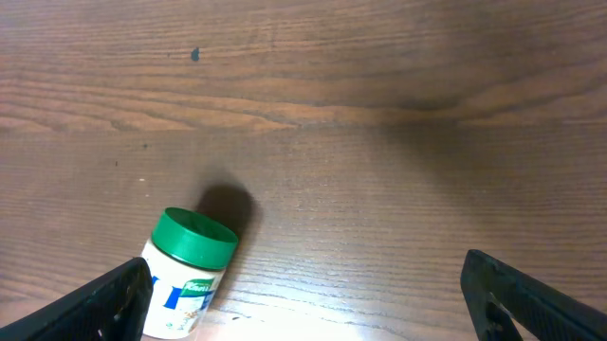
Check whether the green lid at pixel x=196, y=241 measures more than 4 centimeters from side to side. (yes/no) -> yes
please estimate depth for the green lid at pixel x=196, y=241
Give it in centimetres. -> 22.7 centimeters
